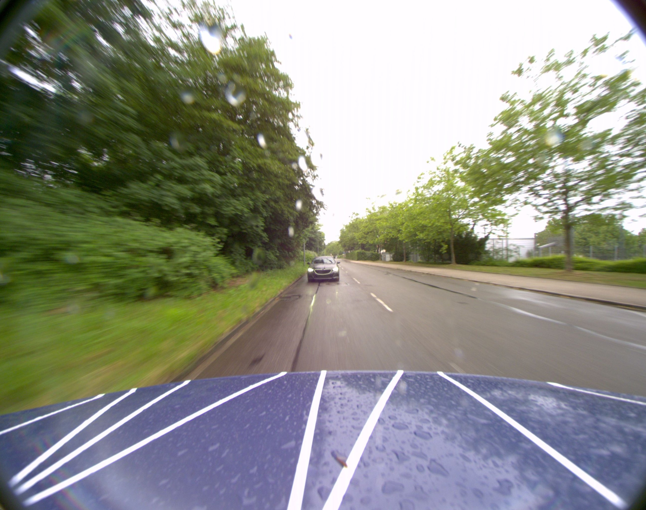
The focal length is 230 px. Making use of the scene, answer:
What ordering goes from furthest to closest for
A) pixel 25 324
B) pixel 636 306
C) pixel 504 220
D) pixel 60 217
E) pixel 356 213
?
pixel 356 213 → pixel 504 220 → pixel 636 306 → pixel 60 217 → pixel 25 324

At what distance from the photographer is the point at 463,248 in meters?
24.2

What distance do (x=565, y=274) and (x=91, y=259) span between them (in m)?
19.6

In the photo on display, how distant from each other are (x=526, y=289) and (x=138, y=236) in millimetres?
14768

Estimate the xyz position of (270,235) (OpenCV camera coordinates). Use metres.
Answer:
(-3.42, -1.38, 14.37)

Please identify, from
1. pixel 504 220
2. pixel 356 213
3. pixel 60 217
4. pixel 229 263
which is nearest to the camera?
pixel 60 217

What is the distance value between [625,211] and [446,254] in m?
14.6

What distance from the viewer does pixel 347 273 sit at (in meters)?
20.0

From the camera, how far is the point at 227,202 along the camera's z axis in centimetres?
980

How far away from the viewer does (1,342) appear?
9.97 feet

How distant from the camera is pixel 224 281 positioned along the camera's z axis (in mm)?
8402

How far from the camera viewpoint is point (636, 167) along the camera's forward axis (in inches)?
408

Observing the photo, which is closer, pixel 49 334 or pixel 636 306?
pixel 49 334

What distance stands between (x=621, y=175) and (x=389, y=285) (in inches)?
477

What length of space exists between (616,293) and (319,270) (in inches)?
474

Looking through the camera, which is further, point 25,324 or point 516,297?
point 516,297

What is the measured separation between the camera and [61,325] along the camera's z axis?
3.96 m

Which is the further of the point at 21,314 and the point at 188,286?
the point at 188,286

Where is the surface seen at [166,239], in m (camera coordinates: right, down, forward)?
(-4.66, -0.53, 6.70)

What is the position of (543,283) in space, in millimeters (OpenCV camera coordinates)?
(11171, 1305, 11538)

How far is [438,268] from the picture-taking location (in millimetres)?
22457

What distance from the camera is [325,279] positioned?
12481 millimetres

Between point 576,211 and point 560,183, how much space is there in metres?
5.36
